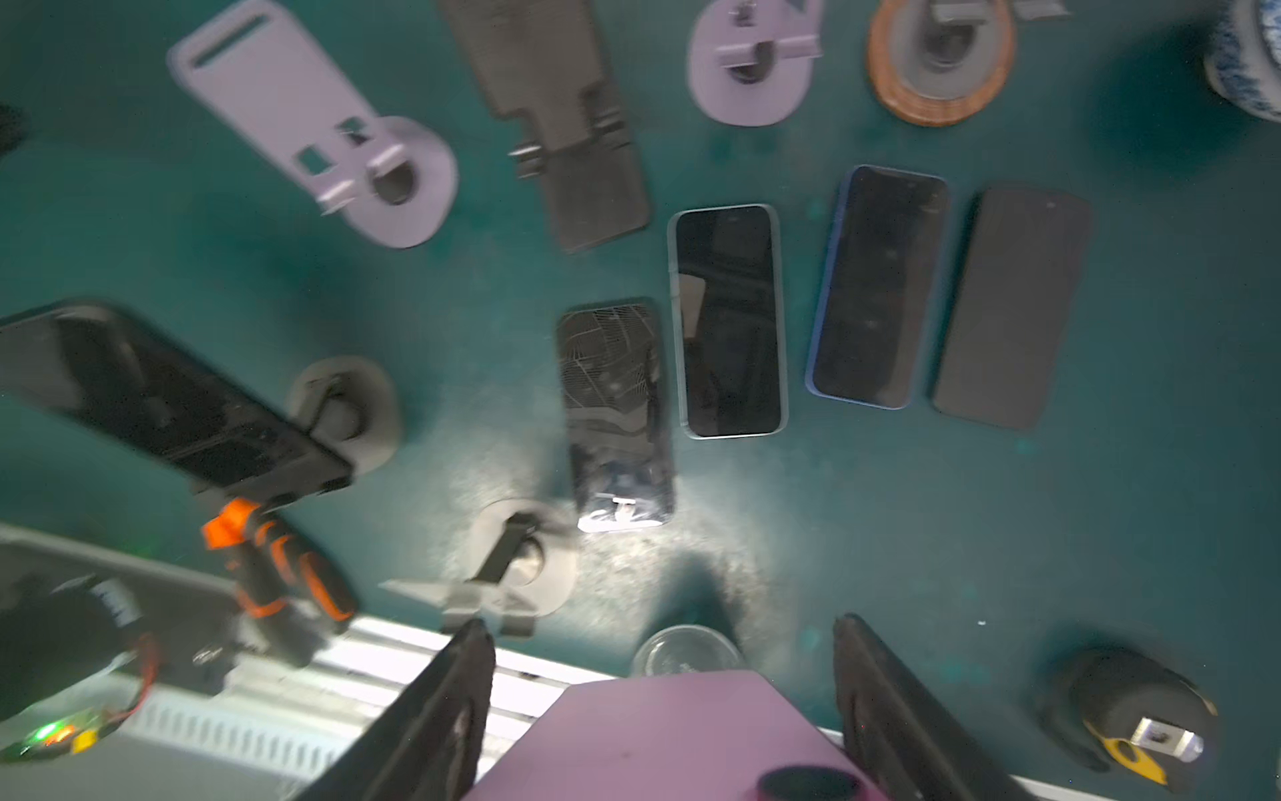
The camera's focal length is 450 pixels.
the dark phone seen at (1025, 262) width estimate: 3 inches
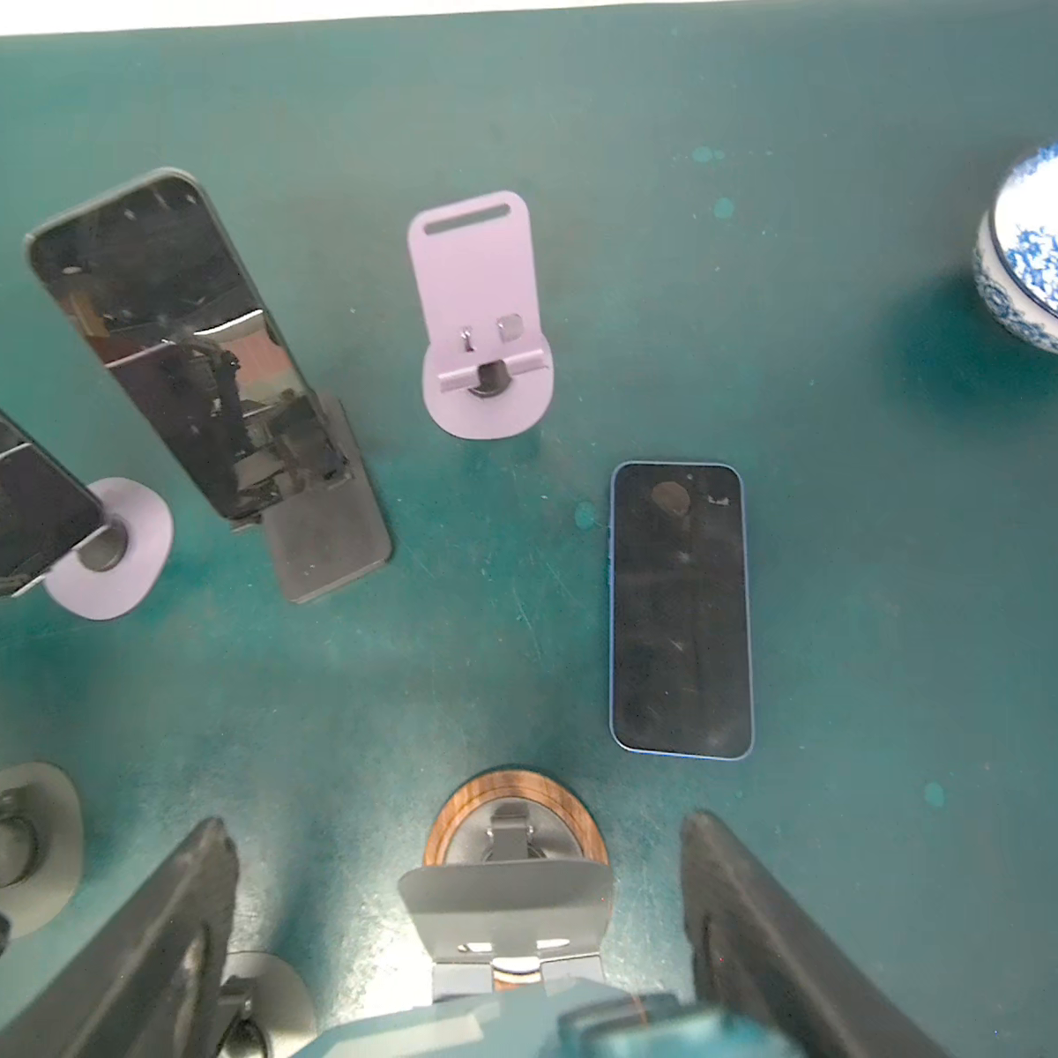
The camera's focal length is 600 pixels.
the phone seen at (677, 504) width estimate: 3 inches
